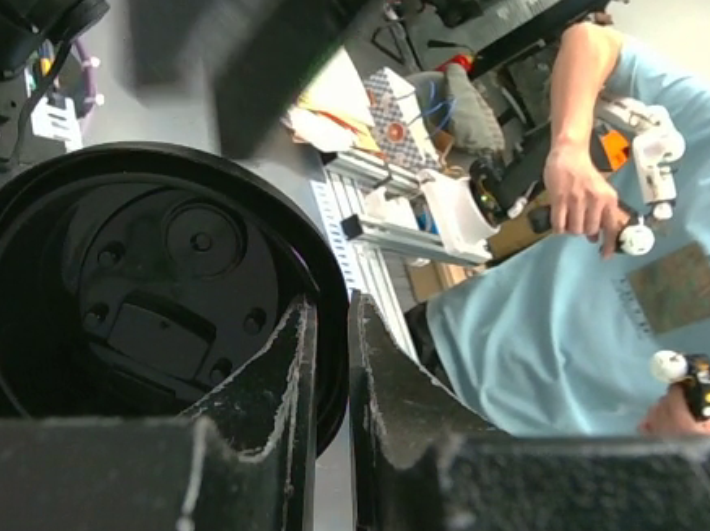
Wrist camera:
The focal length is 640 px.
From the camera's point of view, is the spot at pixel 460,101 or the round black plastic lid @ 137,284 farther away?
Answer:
the spot at pixel 460,101
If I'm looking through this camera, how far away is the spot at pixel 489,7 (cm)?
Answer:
401.4 cm
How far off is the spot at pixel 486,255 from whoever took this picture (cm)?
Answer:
110.7 cm
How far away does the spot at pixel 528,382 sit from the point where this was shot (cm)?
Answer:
104.9 cm
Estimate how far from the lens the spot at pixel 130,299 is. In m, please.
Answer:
0.155 m
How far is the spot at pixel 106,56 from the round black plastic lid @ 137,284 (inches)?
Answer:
20.3 in
